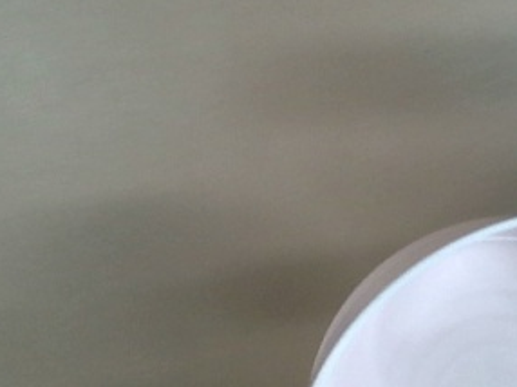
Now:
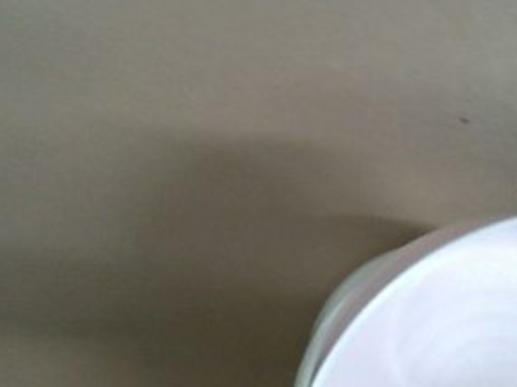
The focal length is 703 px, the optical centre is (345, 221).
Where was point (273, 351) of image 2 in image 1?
out of view
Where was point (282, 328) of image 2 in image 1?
out of view
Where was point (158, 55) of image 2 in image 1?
out of view
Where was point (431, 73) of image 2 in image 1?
out of view
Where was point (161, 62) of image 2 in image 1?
out of view
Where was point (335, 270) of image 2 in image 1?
out of view
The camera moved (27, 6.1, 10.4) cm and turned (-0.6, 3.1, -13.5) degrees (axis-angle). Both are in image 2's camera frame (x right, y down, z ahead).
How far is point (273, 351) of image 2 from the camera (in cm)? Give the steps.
In image 1: out of view, so can't triangulate
Estimated depth ≈ 27.3 cm
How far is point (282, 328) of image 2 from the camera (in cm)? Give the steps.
In image 1: out of view, so can't triangulate
Estimated depth ≈ 27.1 cm
